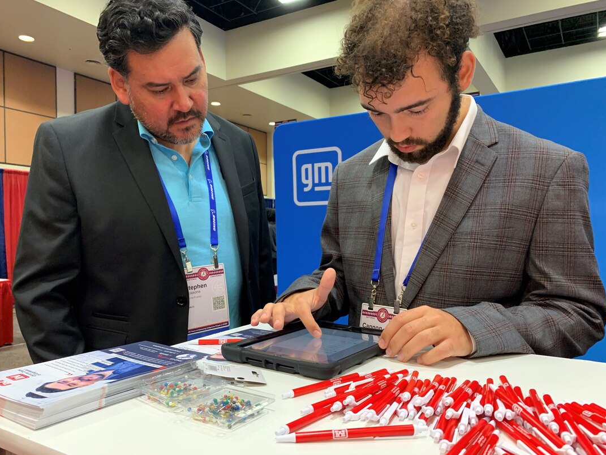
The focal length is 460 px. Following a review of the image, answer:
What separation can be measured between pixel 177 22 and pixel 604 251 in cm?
167

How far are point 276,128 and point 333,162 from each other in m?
0.39

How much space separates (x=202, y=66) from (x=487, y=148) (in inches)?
38.6

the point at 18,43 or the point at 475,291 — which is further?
the point at 18,43

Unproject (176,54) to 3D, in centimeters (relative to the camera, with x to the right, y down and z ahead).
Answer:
(-40, -55, 146)

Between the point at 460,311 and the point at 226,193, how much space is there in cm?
102

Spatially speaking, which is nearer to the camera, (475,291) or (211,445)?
(211,445)

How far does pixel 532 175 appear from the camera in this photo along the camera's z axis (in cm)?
112

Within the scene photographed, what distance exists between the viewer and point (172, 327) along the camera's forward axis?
1473 mm

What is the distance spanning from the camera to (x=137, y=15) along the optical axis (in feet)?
4.71

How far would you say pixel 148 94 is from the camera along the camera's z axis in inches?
59.3

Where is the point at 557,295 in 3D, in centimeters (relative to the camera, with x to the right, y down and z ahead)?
(56, 15, 103)

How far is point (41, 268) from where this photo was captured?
54.2 inches

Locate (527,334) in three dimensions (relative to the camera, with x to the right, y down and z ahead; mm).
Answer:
(464, 222, 958)

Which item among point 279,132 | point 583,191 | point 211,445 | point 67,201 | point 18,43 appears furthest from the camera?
point 18,43

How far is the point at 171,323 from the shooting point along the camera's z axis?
1472mm

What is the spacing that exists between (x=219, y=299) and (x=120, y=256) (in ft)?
1.14

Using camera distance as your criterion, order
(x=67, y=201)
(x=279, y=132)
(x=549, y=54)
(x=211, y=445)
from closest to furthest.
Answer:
(x=211, y=445), (x=67, y=201), (x=279, y=132), (x=549, y=54)

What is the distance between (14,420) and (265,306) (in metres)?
0.55

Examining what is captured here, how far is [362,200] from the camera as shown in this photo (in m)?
1.36

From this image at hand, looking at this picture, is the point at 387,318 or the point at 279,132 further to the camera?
the point at 279,132

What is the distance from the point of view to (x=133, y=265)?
57.3 inches

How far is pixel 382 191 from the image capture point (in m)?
1.31
